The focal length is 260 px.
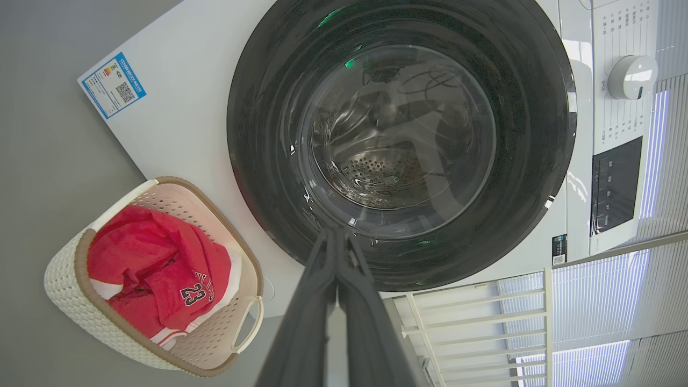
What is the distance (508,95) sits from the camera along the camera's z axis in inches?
12.55

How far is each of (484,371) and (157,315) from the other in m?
1.709

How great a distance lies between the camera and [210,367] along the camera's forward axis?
1.054 ft

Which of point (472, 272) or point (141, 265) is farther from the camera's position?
point (472, 272)

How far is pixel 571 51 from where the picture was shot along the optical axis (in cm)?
29.8

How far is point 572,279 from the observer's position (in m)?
1.264

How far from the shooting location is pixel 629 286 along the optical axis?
125.2 cm

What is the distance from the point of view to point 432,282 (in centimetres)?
41.7

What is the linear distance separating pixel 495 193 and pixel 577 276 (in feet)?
4.484

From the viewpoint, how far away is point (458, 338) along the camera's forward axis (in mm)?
1315

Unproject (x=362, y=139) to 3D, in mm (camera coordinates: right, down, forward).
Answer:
(29, -74, 406)

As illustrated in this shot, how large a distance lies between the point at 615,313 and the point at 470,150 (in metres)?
1.756

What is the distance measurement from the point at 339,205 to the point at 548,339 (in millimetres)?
1530

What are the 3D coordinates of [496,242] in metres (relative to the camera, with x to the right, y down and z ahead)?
(0.227, 0.082, 0.384)

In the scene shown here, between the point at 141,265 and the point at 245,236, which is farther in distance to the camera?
the point at 245,236

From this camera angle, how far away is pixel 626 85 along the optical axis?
295 mm

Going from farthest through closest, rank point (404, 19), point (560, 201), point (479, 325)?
point (479, 325) → point (560, 201) → point (404, 19)

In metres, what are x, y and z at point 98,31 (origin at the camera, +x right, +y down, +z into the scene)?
(-0.359, -0.229, 0.361)

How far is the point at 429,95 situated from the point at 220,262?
38.2cm

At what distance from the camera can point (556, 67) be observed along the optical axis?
27.6cm

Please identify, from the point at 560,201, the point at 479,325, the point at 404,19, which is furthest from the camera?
the point at 479,325

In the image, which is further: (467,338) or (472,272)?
(467,338)

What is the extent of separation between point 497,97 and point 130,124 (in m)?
0.525
